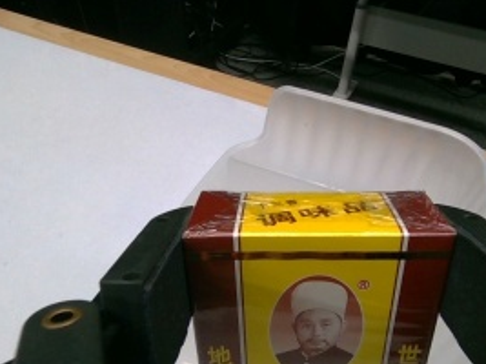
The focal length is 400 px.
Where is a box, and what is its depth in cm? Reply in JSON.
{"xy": [319, 264], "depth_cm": 8.3}
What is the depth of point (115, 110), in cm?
36.0
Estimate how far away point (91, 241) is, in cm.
25.6
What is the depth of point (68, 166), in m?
0.302
